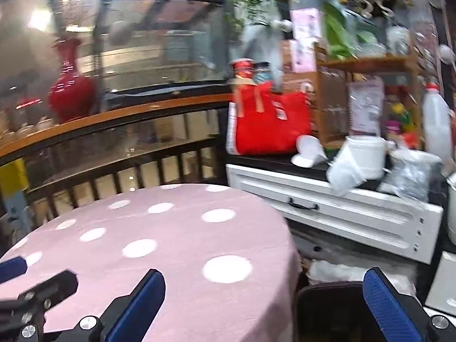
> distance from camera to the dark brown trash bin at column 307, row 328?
21.4 in
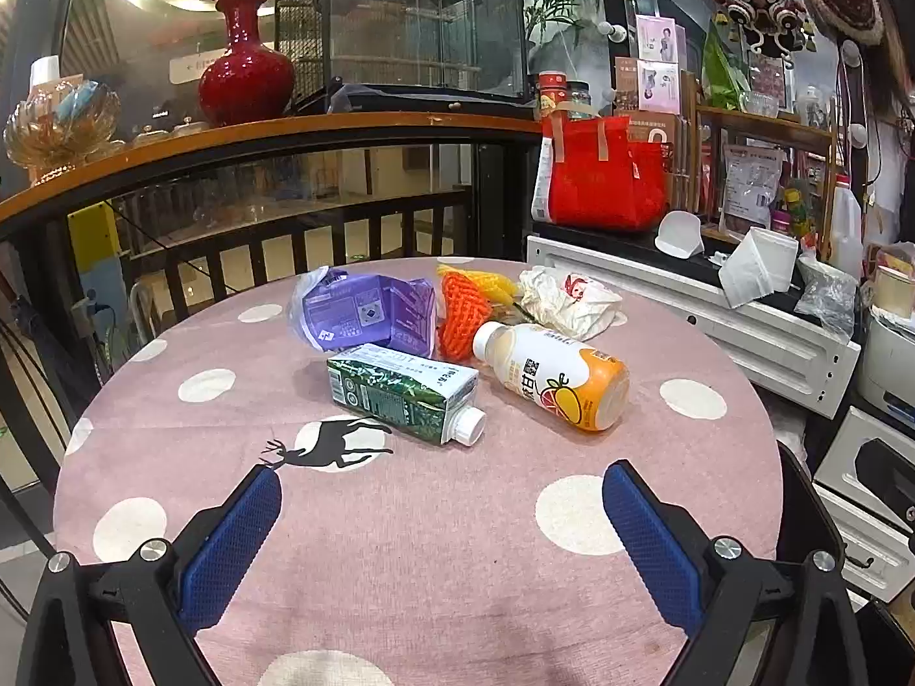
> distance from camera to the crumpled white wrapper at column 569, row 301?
18.0 in
